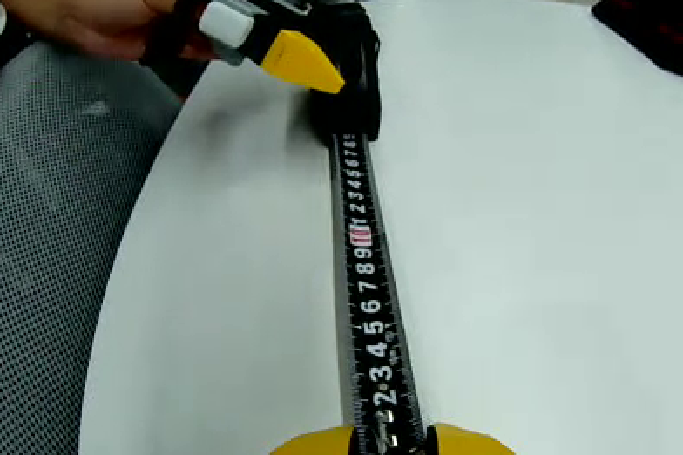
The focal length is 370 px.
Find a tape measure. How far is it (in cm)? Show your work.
Position in the image: (371, 326)
Edges: (339, 303), (394, 292)
Size in pixels = sqrt((394 - 339)^2 + (303 - 292)^2) = 56 px
Real size ≈ 2.4 cm
Depth = focal length * real size / size in pixels = 370 * 2.4 / 56 = 15.9 cm
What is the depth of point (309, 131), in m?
0.252
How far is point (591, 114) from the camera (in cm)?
25.4
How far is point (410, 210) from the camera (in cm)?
20.0
